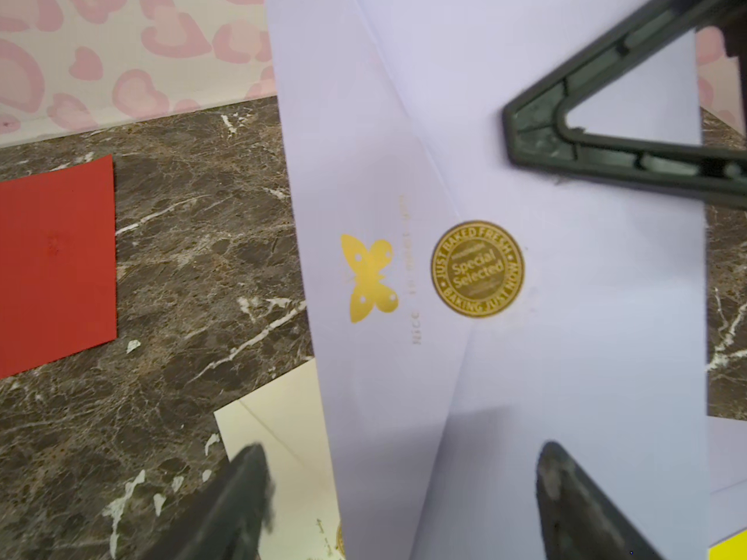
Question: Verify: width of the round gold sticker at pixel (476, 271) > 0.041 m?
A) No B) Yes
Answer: A

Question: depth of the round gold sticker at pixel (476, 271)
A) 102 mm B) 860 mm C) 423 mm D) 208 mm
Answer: A

